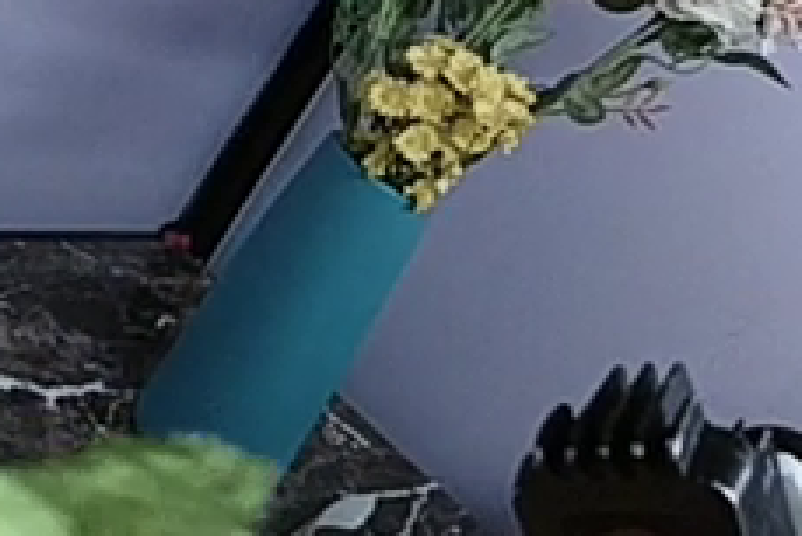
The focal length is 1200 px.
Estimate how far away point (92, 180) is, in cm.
86.8
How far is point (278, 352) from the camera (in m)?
0.64
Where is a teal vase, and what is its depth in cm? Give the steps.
Location: (250, 376)
Opposite edges: (223, 274), (356, 357)
Apparent span = √((356 - 223)² + (357 - 274)²) = 157 px
Actual span ≈ 8.7 cm
Distance = focal length × actual span / apparent span = 1200 × 8.7 / 157 = 66.5 cm
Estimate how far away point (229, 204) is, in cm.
101.2
